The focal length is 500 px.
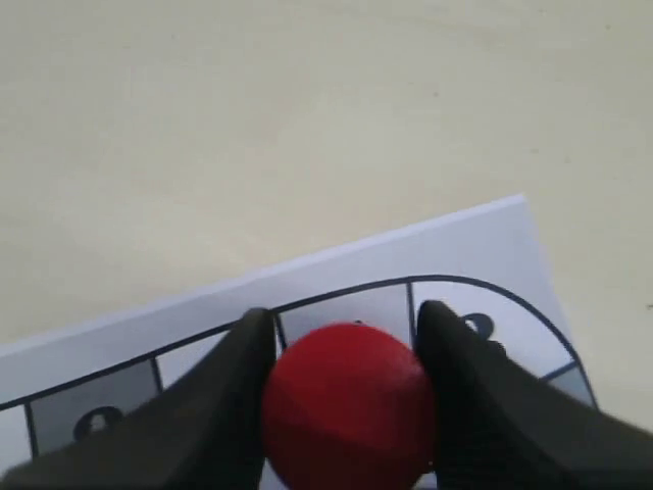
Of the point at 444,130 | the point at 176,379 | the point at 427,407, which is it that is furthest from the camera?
the point at 444,130

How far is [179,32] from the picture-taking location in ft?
0.711

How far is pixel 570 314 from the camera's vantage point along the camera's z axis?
186 millimetres

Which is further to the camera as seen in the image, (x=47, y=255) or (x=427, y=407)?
(x=47, y=255)

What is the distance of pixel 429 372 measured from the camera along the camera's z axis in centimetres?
10.5

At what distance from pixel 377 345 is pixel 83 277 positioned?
137 millimetres

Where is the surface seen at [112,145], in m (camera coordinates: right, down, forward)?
(-0.086, -0.032, 0.204)

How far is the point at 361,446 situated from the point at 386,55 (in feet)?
0.542

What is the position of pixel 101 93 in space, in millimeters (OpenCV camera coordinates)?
(-93, -54, 210)

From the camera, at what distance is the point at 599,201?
0.197 m

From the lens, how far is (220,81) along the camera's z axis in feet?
0.692

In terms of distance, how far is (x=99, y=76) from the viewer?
212 millimetres

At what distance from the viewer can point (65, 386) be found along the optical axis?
181mm

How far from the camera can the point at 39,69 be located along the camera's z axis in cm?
21.2

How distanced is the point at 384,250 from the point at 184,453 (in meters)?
0.139

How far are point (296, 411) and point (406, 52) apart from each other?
0.165 meters

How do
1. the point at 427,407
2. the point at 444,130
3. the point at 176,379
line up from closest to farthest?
the point at 427,407 → the point at 176,379 → the point at 444,130

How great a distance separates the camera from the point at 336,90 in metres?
0.210

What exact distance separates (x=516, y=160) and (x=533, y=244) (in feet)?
0.112

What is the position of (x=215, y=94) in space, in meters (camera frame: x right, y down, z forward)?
(-0.045, -0.054, 0.209)

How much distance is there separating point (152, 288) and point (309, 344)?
11.0 cm

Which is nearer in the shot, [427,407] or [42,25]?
[427,407]

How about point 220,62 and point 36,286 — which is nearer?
point 36,286
